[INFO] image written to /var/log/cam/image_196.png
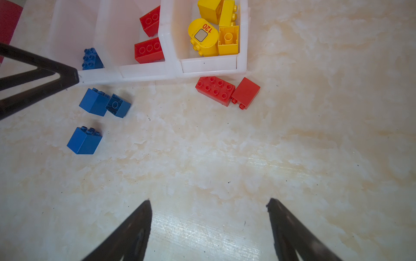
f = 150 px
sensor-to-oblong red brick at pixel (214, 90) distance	24.7 centimeters
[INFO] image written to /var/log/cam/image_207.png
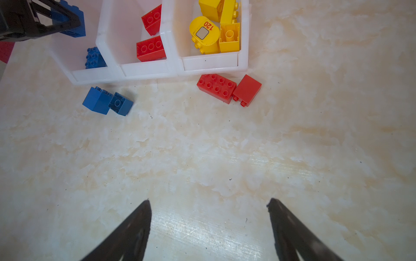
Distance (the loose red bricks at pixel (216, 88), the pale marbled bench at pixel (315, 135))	16.8 centimeters
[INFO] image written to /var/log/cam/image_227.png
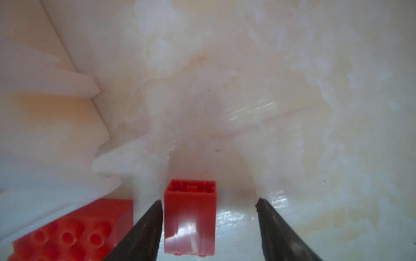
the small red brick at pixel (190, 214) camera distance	8.3 centimeters
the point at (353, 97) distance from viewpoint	9.5 centimeters
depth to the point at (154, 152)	9.8 centimeters
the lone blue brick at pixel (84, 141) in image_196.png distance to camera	27.4 centimeters
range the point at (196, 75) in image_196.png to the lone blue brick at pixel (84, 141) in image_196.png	24.1 centimeters
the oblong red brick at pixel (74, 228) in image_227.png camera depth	8.2 centimeters
